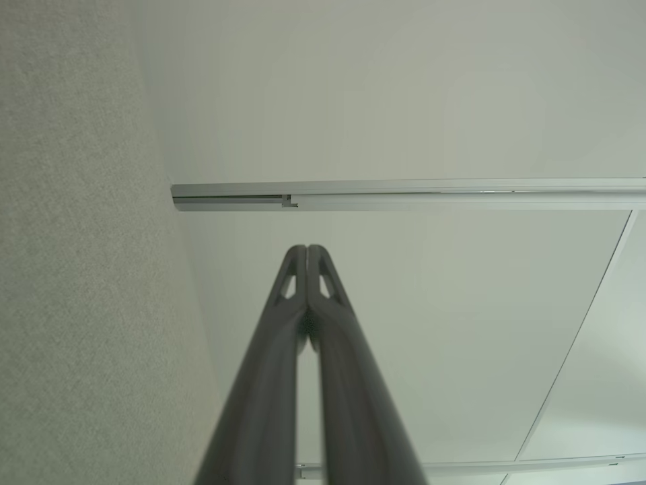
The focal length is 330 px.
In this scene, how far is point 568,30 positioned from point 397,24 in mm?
244

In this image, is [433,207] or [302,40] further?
[433,207]

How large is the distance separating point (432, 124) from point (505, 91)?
0.117 meters

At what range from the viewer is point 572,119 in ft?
1.627

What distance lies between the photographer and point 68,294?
19.5cm

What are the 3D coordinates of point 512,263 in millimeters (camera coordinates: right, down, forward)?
(359, 40, 629)

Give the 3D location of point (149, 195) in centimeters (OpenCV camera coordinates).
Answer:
(-16.2, -4.4, 29.8)

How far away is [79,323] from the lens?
0.203m

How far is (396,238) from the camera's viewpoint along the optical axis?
0.590 m

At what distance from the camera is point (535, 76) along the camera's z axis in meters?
0.467

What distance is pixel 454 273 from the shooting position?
63.8 cm

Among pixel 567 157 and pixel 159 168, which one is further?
pixel 567 157

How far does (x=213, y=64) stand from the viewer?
0.451m

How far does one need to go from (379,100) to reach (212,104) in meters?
0.243

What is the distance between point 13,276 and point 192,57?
1.331 feet

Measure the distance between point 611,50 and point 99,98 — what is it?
25.44 inches

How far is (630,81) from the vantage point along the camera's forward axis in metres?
0.476

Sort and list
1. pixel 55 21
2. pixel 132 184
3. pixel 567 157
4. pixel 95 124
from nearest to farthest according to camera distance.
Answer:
pixel 55 21 < pixel 95 124 < pixel 132 184 < pixel 567 157

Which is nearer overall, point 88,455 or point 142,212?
point 88,455

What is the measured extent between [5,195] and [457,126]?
1.679ft

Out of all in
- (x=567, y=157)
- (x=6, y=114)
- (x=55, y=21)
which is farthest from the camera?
(x=567, y=157)

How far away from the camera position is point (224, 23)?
430 mm

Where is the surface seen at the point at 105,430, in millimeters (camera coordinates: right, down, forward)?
(-153, 132, 224)
